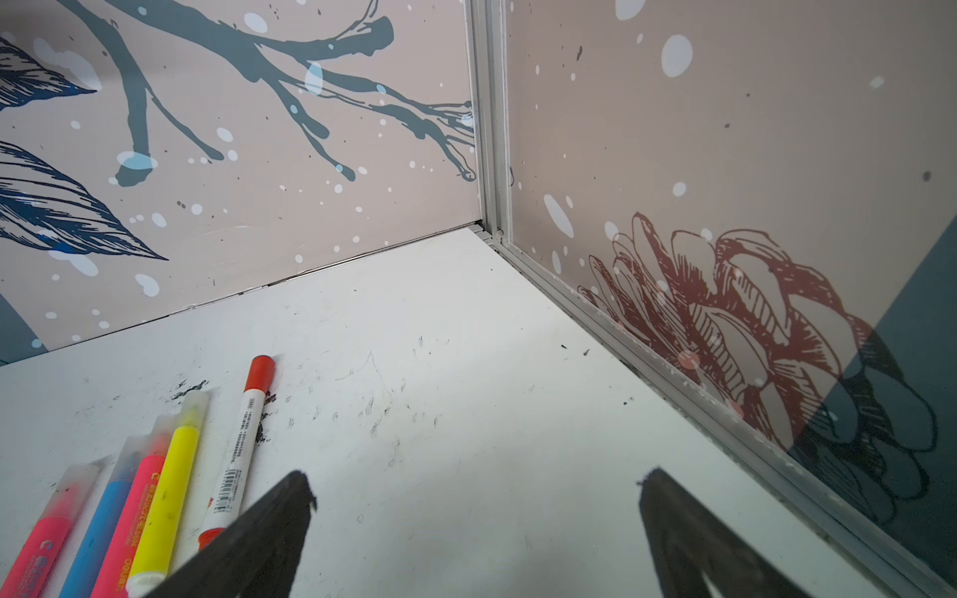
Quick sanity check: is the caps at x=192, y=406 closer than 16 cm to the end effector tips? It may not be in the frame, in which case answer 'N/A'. No
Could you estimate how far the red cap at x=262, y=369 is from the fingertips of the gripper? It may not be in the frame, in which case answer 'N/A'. 26.8 cm
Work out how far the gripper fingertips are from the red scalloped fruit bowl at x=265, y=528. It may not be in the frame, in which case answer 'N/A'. N/A
